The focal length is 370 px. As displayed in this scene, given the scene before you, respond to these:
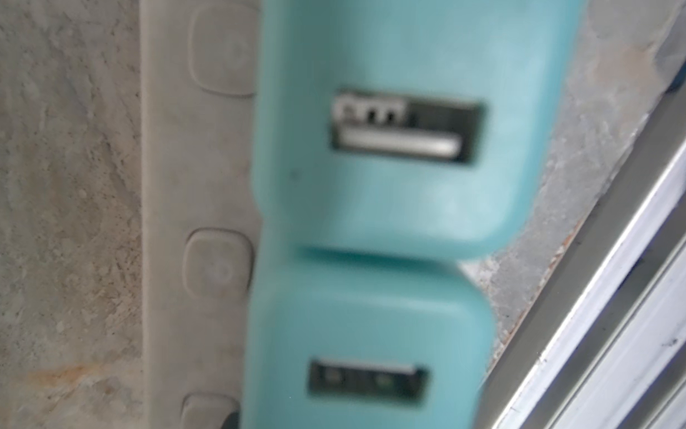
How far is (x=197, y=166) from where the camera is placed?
0.075 m

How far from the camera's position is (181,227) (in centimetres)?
7.8

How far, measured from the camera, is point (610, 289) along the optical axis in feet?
0.422

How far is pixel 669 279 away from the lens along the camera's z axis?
12.9cm

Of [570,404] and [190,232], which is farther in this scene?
[570,404]

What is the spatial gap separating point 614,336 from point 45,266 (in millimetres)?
184

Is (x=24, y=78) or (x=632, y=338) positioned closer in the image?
(x=24, y=78)

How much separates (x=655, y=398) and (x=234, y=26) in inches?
6.71

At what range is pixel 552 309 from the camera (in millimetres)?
130

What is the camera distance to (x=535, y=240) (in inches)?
4.83

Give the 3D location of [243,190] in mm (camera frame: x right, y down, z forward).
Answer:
(-22, -5, 77)

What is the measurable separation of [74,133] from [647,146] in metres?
0.164

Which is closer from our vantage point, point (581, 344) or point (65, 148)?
point (65, 148)

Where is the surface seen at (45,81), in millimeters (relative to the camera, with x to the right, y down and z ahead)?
(-83, -35, 93)

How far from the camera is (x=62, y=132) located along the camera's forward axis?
0.097 m

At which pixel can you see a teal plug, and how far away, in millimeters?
(355, 327), 37 millimeters

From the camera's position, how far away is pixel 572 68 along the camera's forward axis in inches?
4.30
